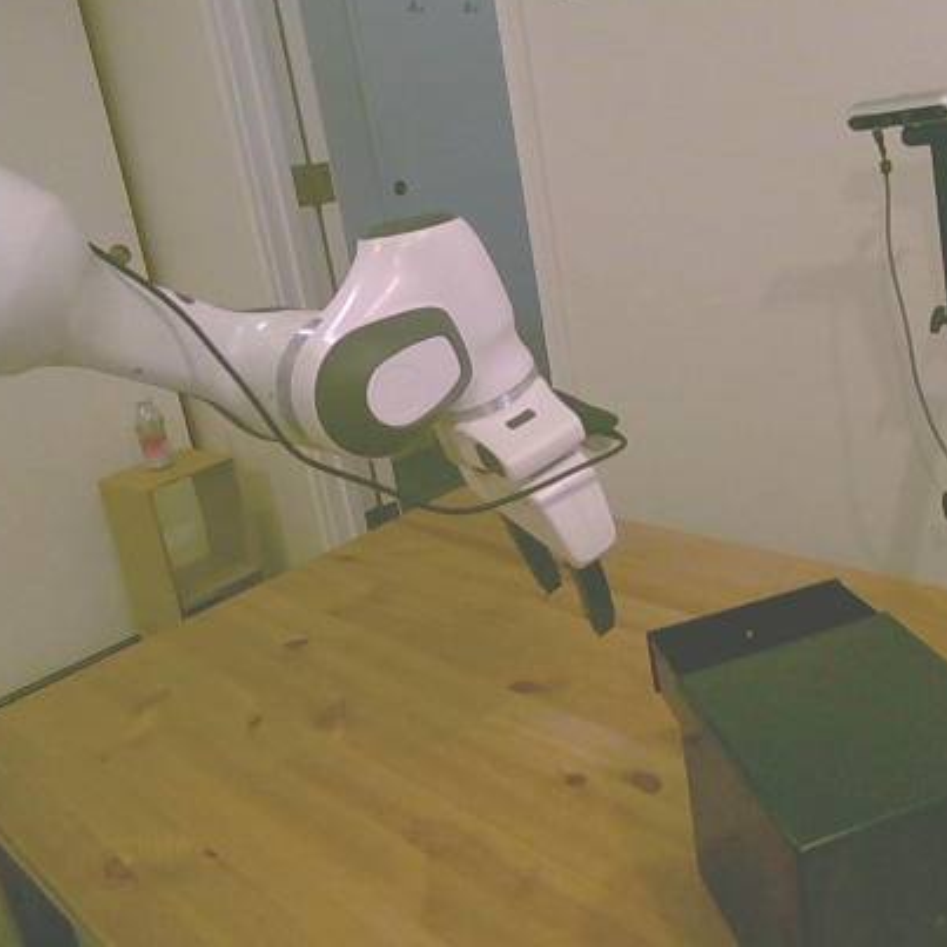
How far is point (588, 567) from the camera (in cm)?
69.8
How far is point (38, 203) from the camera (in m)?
0.438
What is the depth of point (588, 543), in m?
0.643
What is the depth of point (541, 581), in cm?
79.8
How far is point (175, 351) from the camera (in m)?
0.593
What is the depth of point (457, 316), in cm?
61.7
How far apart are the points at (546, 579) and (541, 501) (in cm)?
19.7
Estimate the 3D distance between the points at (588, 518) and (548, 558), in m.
0.172
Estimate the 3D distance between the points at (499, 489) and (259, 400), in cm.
19.7
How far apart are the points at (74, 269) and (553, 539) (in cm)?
35.1
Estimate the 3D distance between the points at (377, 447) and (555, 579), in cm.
28.2
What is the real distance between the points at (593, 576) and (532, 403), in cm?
14.8
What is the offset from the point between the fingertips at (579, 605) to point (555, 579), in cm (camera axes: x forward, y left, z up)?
3.1, 2.2, 1.5
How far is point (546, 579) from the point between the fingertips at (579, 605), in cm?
4.2
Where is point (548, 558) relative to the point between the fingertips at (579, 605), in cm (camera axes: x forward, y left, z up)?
2.3, 2.7, 3.5
